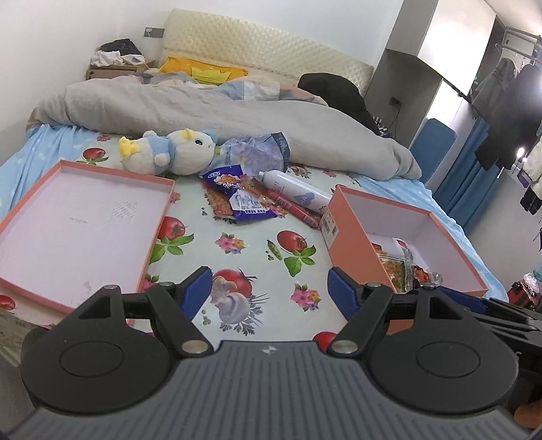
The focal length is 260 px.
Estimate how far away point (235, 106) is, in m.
0.945
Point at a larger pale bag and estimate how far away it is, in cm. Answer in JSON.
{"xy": [252, 152], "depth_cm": 67.2}
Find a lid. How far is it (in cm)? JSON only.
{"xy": [85, 223], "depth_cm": 38.1}
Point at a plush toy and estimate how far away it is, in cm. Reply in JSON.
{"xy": [173, 154], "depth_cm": 54.6}
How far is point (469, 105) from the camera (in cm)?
174.6
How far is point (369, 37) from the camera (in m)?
1.784
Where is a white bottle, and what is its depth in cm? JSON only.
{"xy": [295, 191], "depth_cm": 64.3}
